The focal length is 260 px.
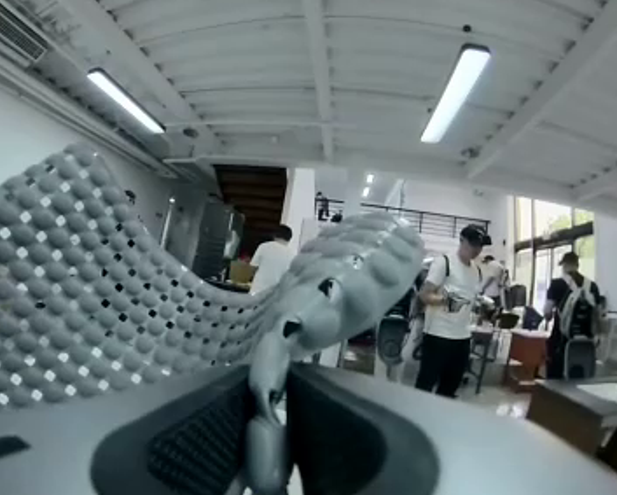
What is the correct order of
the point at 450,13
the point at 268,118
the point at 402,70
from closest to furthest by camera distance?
the point at 450,13 → the point at 402,70 → the point at 268,118

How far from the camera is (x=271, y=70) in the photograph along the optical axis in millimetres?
1976

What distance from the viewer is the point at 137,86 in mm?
2112

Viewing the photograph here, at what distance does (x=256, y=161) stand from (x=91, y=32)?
2.33 m

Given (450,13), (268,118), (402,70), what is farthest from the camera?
(268,118)

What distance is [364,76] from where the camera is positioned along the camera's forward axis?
1.93 meters

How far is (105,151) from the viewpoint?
2.89m

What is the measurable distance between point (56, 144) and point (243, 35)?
8.562ft

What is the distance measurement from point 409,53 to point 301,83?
95.9cm

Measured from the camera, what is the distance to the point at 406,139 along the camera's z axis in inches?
111.17

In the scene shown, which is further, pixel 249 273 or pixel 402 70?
pixel 249 273

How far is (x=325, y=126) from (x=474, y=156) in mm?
1463

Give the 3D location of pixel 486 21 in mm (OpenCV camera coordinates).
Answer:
(1145, -1348, 1169)

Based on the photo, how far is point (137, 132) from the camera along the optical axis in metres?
2.99

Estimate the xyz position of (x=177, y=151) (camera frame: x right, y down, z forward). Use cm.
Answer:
(-189.5, -140.2, 342.0)

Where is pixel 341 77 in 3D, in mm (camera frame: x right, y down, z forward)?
(308, -1415, 1986)

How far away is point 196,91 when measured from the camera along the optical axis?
2.33 metres

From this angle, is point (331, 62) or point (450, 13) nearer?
point (450, 13)

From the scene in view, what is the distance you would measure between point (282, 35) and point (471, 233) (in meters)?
1.91

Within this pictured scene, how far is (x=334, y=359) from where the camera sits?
292.8cm

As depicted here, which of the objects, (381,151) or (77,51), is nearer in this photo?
(77,51)

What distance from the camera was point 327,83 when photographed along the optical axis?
189.2 cm

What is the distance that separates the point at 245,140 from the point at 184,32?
68.86 inches
